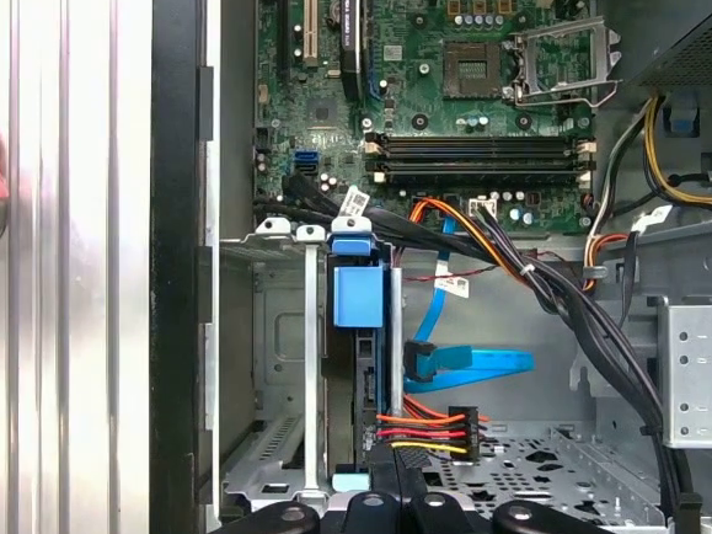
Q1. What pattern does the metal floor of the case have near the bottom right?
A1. It is dotted with many small holes and some larger dark cutouts.

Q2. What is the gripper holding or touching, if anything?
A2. Its black jaws are at the bottom edge of the photo, and it isn't clear whether they are touching anything.

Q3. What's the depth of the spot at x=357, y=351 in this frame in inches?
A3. 8.5

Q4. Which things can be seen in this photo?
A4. An open computer case with a green circuit board, memory slots, bundles of cables, a metal drive cage and blue plastic parts, with a ridged silvery surface at the left.

